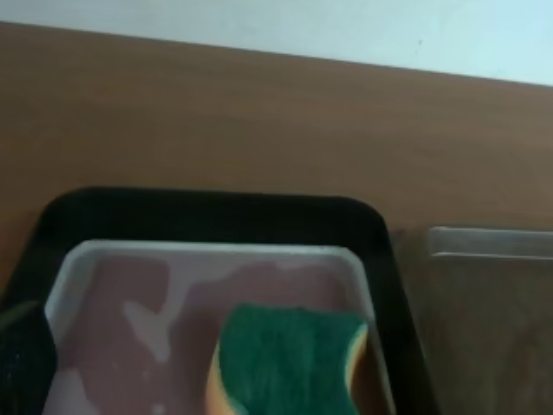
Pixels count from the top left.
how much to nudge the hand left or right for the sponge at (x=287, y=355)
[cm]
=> left: 2.1
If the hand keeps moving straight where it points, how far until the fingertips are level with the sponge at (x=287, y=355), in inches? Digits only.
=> 4.3
